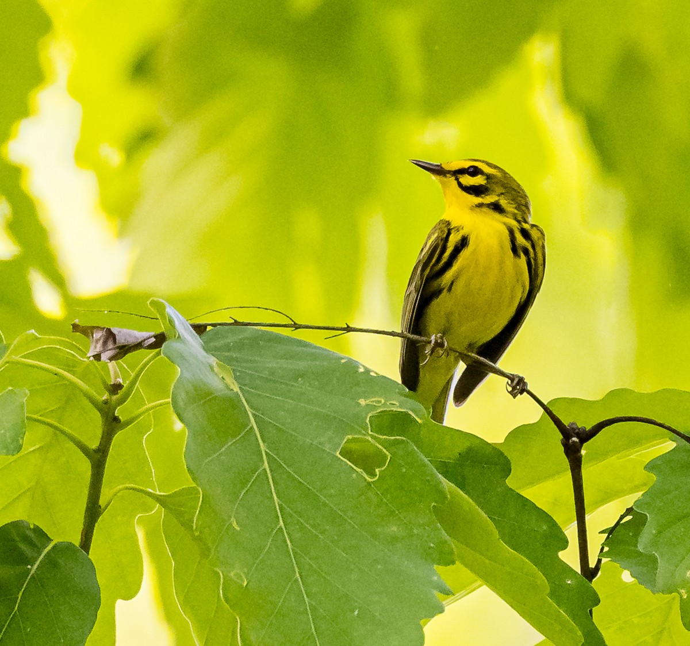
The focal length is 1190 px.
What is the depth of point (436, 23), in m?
0.472
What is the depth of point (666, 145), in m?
0.487
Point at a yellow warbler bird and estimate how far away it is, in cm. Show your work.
Location: (470, 279)
Endpoints: (435, 420), (497, 168)
Span in pixels = sqrt((497 - 435)**2 + (420 - 168)**2) = 260 px
Actual span ~ 9.8 cm
Distance from the camera = focal length * actual span / span in pixels = 1190 * 9.8 / 260 = 44.9 cm
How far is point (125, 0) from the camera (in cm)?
46.6
